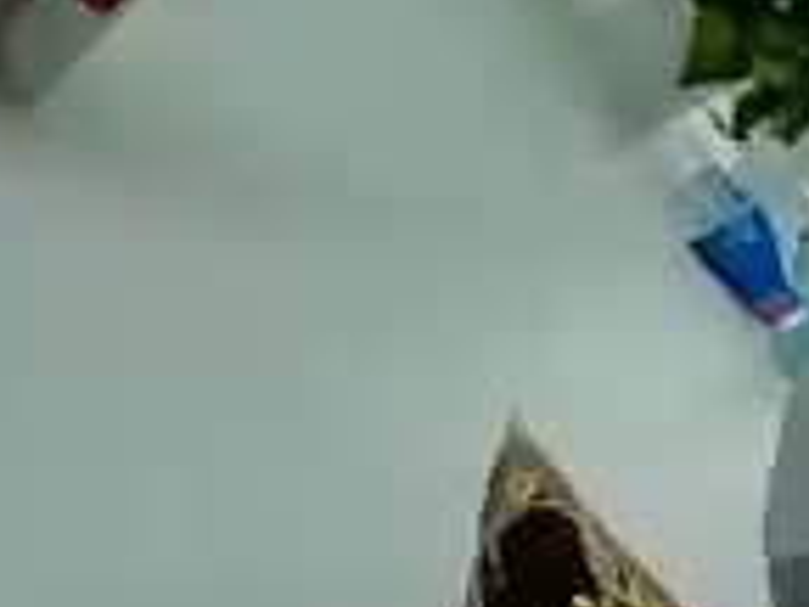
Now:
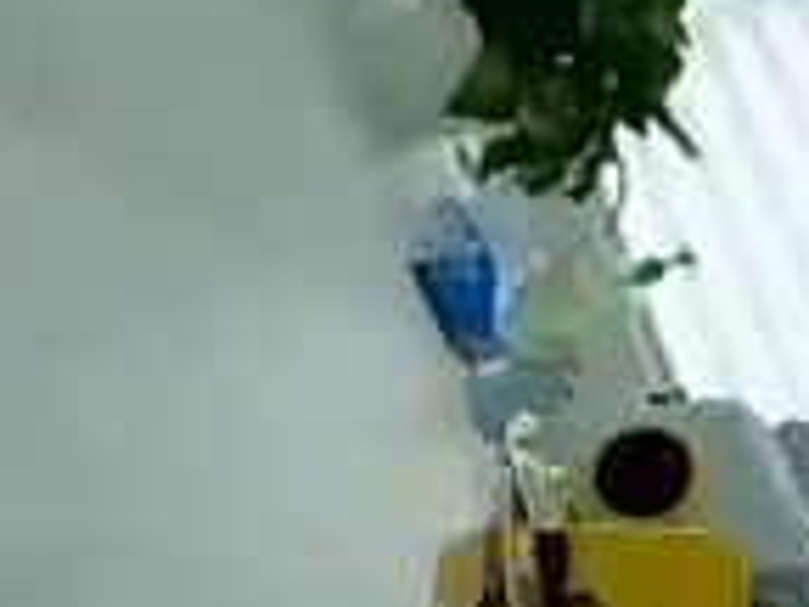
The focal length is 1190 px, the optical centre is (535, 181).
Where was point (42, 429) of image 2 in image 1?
[335, 502]
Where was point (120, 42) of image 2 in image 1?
[330, 115]
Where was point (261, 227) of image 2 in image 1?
[520, 250]
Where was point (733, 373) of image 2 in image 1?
out of view
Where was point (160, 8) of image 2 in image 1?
[362, 71]
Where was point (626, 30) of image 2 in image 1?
out of view
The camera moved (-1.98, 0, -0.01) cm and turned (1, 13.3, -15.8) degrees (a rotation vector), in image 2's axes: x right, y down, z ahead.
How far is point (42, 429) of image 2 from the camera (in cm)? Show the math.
Match in image 1: (335, 502)
Lens distortion: too large to triangulate
Depth by eye: about 34.0 cm
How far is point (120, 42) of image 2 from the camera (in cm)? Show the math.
Match in image 1: (330, 115)
Lens distortion: too large to triangulate
Depth by eye: about 54.0 cm
